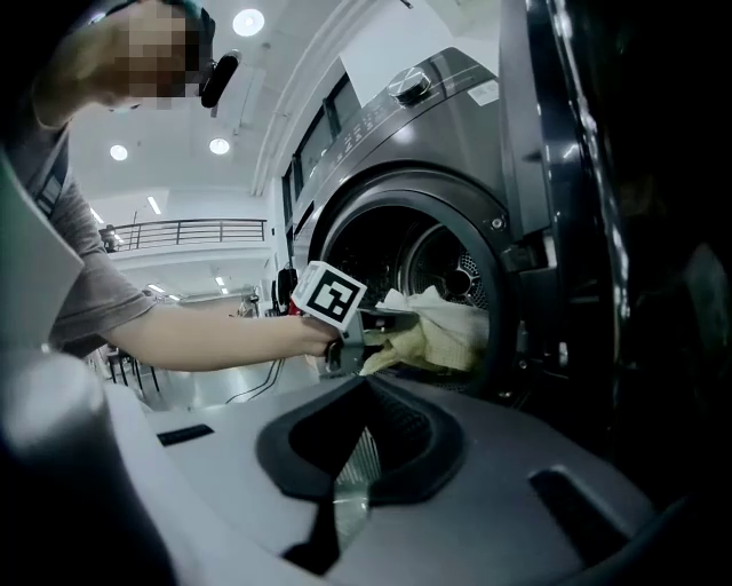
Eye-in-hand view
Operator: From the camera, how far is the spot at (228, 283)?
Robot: Roughly 182.8 inches.
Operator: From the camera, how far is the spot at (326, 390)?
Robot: Roughly 3.1 inches.
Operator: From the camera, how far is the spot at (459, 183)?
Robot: Roughly 6.3 inches.
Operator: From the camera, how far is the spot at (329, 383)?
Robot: Roughly 3.5 inches.
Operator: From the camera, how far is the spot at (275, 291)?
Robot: Roughly 136.9 inches.
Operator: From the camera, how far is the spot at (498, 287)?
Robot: Roughly 5.8 inches.
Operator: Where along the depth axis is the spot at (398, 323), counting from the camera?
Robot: 9.7 inches.
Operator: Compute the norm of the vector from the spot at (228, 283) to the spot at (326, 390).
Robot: Roughly 247.9 inches.
